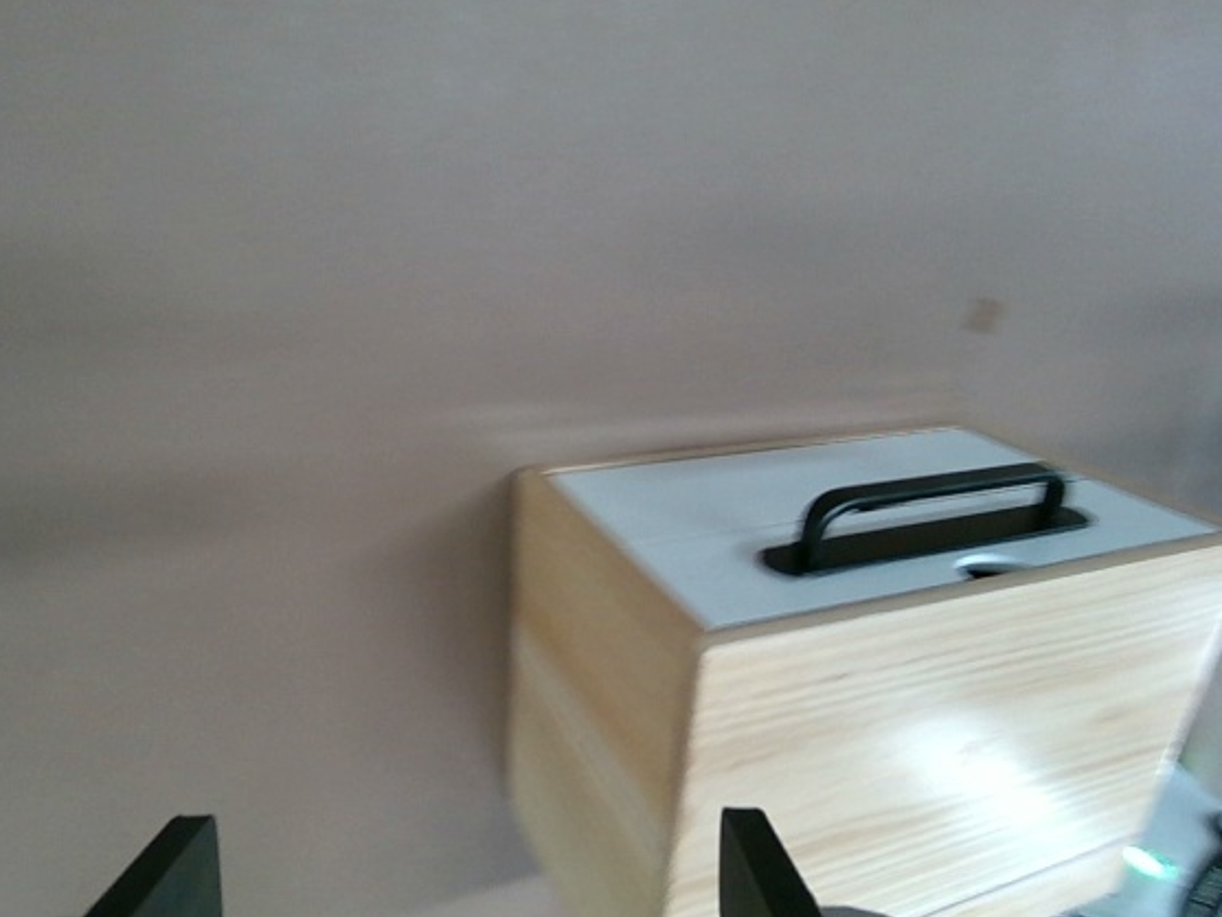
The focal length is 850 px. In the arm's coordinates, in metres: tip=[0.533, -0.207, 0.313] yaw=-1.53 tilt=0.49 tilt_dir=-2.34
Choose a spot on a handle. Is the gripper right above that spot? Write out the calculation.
Handle: pixel (937, 485)
Going straight down, the gripper lands at: (287, 386)
Offset right in the image ≈ 0.289 m
Offset up in the image ≈ -0.046 m
Image right, in the arm's axes = (cos(yaw), sin(yaw)) = (cos(-1.53), sin(-1.53)) = (0.041, -0.999)
Image up, in the arm's axes = (-sin(yaw), cos(yaw)) = (0.999, 0.041)
Move = offset right * image right + offset up * image up = 0.289 * (0.041, -0.999) + (-0.046) * (0.999, 0.041) = (-0.034, -0.291) m
Goal = tip + move = (0.533, -0.207) + (-0.034, -0.291) = (0.499, -0.498) m
Length of the move = sqrt((-0.034)^2 + (-0.291)^2) = 0.293 m
Lined up (within 0.02 m)? 0.293 >= 0.02, so no
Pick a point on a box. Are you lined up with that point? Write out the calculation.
Box: pixel (874, 718)
Going straight down, the gripper lands at: (287, 386)
Offset right in the image ≈ 0.218 m
Offset up in the image ≈ -0.125 m
Image right, in the arm's axes = (cos(yaw), sin(yaw)) = (cos(-1.53), sin(-1.53)) = (0.041, -0.999)
Image up, in the arm's axes = (-sin(yaw), cos(yaw)) = (0.999, 0.041)
Move = offset right * image right + offset up * image up = 0.218 * (0.041, -0.999) + (-0.125) * (0.999, 0.041) = (-0.116, -0.223) m
Goal = tip + move = (0.533, -0.207) + (-0.116, -0.223) = (0.417, -0.430) m
Length of the move = sqrt((-0.116)^2 + (-0.223)^2) = 0.251 m
Lined up (within 0.02 m)? 0.251 >= 0.02, so no
